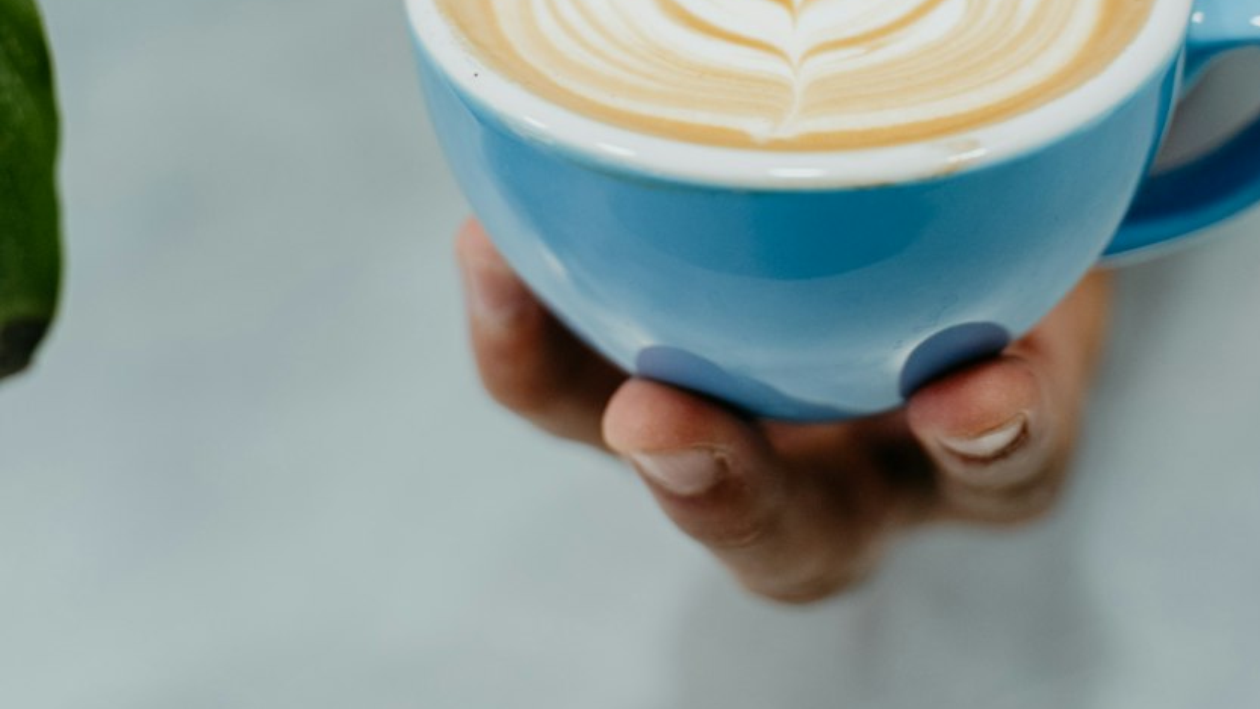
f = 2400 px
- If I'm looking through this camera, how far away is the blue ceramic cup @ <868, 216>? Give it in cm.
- 31.5 cm
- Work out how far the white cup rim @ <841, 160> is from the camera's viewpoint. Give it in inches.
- 12.3 in
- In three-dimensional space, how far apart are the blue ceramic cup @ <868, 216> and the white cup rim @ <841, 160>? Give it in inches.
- 0.3 in
